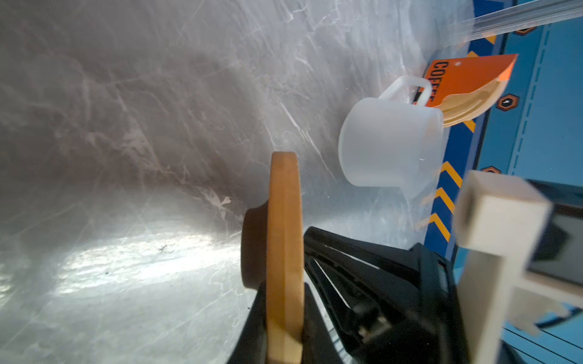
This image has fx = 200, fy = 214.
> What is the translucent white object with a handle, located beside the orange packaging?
It is a jug.
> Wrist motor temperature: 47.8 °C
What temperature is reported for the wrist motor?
The wrist motor temperature is reported as 47.8 °C.
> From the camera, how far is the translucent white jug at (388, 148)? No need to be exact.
205 mm
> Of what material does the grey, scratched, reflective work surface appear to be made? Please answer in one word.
Metal
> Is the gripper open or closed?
Closed on an object
